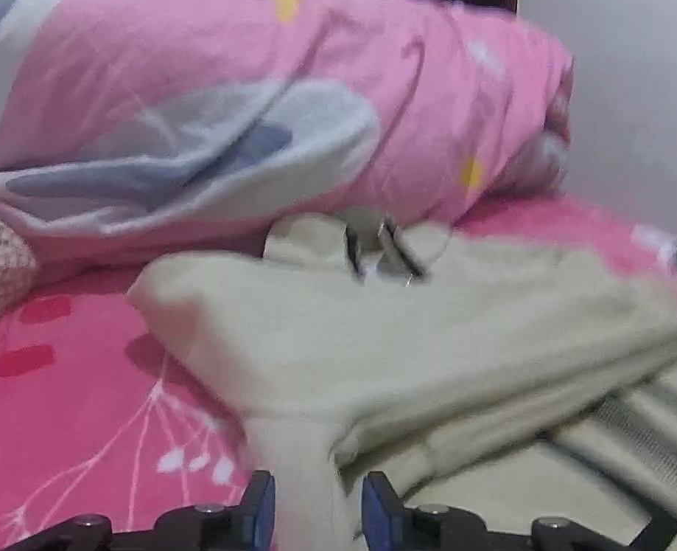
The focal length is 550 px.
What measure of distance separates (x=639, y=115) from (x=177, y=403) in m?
1.70

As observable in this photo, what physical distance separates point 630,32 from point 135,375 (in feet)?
5.86

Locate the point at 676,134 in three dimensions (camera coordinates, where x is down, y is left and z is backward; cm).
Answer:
(-45.6, -100.6, -138.9)

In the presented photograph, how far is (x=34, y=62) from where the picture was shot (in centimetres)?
36.0

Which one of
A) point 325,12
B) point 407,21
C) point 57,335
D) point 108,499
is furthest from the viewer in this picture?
point 407,21

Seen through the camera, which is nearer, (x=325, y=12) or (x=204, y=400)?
(x=204, y=400)

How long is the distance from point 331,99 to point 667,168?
1418 mm

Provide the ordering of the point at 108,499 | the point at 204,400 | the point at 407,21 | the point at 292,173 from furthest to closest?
the point at 407,21, the point at 292,173, the point at 204,400, the point at 108,499

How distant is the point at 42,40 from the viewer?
1.171 feet

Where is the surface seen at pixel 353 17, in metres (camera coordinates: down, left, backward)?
(-0.267, -0.017, -0.524)

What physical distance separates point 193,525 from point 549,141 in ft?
2.47

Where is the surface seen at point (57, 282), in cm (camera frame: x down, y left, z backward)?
(-0.1, 23.3, -41.7)

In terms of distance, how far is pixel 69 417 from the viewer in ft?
0.88

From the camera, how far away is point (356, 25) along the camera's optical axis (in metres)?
0.53

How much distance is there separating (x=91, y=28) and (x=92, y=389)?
0.907ft

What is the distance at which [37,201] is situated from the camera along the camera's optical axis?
383mm

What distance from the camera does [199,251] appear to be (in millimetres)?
440

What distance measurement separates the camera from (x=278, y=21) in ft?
1.51

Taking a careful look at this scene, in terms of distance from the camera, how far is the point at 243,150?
41.2 centimetres

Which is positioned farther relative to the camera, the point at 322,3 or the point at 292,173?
the point at 322,3

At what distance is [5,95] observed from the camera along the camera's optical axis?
36.7cm

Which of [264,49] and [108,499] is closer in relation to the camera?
[108,499]

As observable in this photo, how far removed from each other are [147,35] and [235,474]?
33.4 cm
